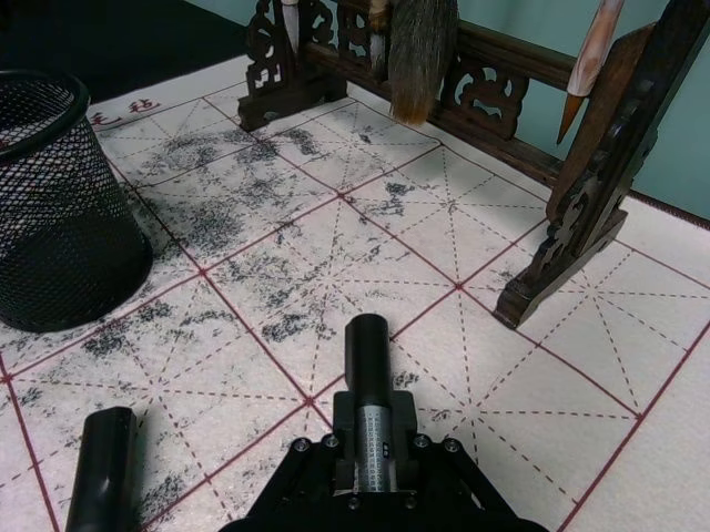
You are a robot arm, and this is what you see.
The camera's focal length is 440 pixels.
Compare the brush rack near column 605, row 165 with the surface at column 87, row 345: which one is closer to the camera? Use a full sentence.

Between the surface at column 87, row 345 and the brush rack near column 605, row 165, the nearer to the camera turns out to be the brush rack near column 605, row 165.

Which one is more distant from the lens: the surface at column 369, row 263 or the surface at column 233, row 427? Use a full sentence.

Between the surface at column 233, row 427 and the surface at column 369, row 263, the one that lies farther from the camera is the surface at column 369, row 263.

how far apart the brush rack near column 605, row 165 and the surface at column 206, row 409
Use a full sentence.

The surface at column 206, row 409 lies at a distance from the brush rack near column 605, row 165 of about 19.7 centimetres.

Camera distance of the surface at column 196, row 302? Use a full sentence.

The estimated depth of the surface at column 196, row 302 from the camera is 23.0 centimetres.

